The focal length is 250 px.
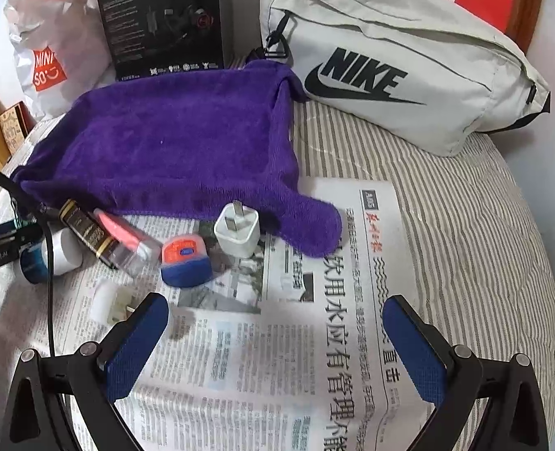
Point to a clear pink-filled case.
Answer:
(127, 241)

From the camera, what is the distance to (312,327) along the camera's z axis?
15.7cm

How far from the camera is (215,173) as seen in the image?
0.22 metres

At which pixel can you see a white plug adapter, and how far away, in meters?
(238, 228), 0.167 meters

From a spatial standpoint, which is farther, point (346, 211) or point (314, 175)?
point (314, 175)

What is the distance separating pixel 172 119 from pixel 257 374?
286 millimetres

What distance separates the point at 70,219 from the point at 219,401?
0.19 meters

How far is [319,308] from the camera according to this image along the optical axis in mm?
164

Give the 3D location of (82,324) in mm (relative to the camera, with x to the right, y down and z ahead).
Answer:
(-155, 79, 144)

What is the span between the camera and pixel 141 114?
11.16 inches

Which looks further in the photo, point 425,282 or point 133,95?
point 133,95

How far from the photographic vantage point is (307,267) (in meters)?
0.18

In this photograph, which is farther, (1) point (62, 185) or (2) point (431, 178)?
(2) point (431, 178)

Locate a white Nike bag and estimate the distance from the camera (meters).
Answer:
(393, 71), 0.205 meters

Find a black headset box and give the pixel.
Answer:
(164, 13)

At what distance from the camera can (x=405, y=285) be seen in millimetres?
171

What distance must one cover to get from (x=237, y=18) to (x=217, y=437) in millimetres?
555

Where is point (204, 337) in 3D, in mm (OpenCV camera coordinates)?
(-48, 75, 151)

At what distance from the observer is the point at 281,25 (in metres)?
0.23

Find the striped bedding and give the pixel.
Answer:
(475, 231)

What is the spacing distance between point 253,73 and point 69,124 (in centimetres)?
28.4

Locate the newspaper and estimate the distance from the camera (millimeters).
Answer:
(270,374), 137 millimeters

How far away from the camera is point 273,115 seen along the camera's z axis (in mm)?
245
